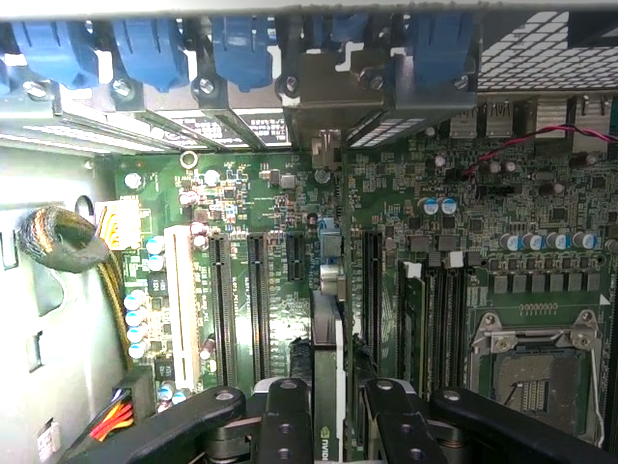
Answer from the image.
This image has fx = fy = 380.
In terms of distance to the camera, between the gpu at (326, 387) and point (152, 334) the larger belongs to point (152, 334).
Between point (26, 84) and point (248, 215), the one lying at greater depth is point (248, 215).
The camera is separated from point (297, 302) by 209 mm.
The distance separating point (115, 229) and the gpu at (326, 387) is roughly 122 mm.
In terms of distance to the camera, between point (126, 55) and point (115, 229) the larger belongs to point (115, 229).
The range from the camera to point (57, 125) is 102 mm.
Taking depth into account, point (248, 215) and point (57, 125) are 109 mm apart.
